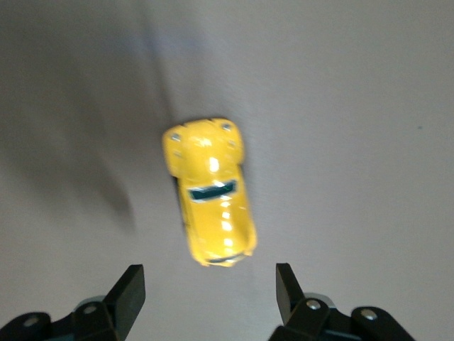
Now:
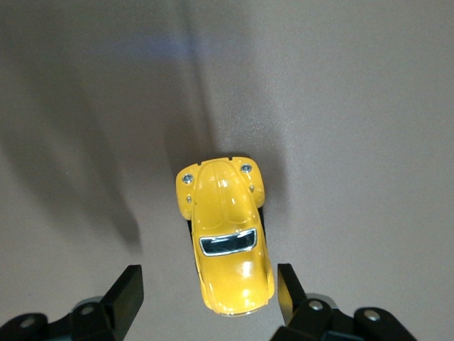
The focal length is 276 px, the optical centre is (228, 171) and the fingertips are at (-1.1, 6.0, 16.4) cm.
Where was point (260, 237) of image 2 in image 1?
[241, 188]
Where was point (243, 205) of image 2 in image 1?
[226, 158]
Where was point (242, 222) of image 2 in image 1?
[225, 173]
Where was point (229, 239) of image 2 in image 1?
[215, 189]
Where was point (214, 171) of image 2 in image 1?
[198, 129]
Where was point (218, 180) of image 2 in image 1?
[202, 136]
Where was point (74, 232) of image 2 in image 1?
[66, 215]
